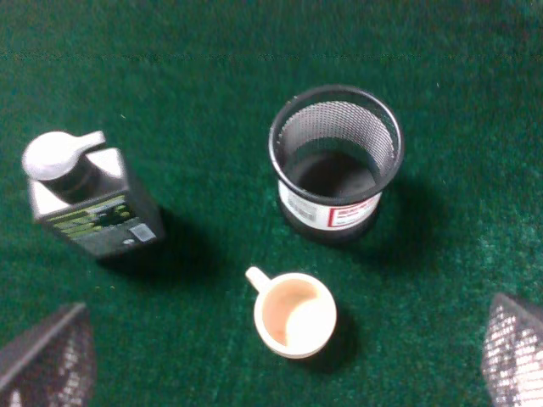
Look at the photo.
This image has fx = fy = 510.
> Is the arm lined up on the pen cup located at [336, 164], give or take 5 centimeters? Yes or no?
No.
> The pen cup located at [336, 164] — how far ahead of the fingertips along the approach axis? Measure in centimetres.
About 31 centimeters.
